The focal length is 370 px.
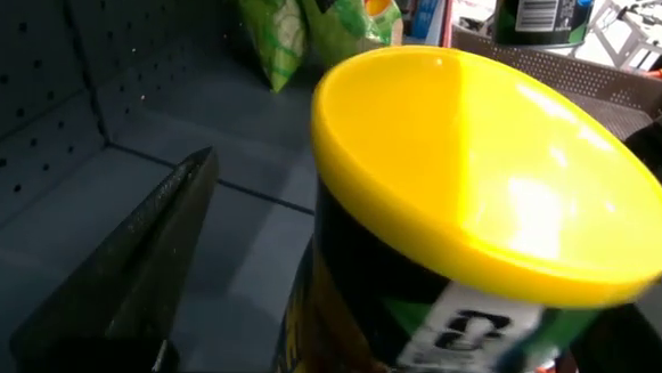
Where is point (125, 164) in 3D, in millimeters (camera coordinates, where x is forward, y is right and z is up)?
(306, -169, 18)

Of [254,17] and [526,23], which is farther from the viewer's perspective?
[254,17]

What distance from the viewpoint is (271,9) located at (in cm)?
44.2

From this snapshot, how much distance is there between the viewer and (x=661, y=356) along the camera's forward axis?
68 mm

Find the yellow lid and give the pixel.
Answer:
(515, 192)

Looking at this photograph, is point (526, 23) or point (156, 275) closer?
point (156, 275)

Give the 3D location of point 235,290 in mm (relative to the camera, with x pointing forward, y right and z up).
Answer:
(255, -66, -71)

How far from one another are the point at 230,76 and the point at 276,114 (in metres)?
0.087

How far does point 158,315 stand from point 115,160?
0.877ft

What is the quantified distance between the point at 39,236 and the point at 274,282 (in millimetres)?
158

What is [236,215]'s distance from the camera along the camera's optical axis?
302 millimetres

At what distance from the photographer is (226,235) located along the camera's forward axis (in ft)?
0.936

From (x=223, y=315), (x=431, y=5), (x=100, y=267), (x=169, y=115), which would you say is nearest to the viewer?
(x=100, y=267)

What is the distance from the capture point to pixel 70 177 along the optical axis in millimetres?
282

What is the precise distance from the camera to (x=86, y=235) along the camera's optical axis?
25.3 centimetres

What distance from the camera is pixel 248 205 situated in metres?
0.313

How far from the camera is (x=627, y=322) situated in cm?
7.5

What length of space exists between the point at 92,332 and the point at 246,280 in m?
0.203
